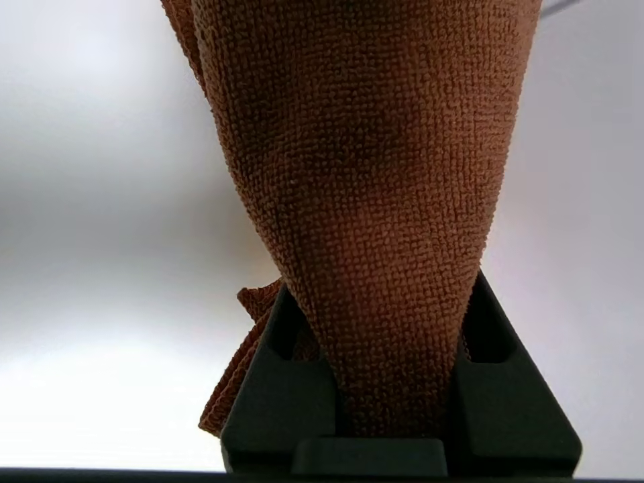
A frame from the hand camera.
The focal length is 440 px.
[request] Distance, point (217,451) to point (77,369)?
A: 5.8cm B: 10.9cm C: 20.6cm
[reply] B: 10.9cm
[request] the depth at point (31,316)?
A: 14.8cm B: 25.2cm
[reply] B: 25.2cm
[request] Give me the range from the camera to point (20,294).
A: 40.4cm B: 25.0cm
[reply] B: 25.0cm
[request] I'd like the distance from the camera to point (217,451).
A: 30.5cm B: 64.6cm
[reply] A: 30.5cm
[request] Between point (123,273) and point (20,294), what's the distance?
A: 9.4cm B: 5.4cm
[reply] B: 5.4cm
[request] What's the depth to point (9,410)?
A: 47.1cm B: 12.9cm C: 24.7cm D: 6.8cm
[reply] C: 24.7cm
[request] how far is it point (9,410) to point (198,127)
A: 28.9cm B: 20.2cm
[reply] B: 20.2cm
